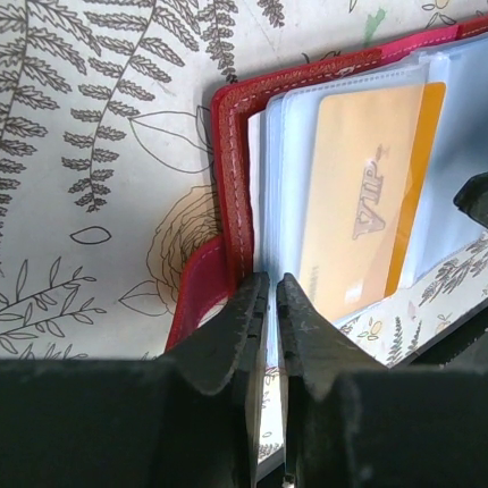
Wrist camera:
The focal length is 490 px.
- Which side of the red card holder near (218, 267) is the orange-yellow credit card on in the image, left or right?
- right
- Picture-wise, does getting the red card holder near (218, 267) to the orange-yellow credit card require moving it down or up?
- up
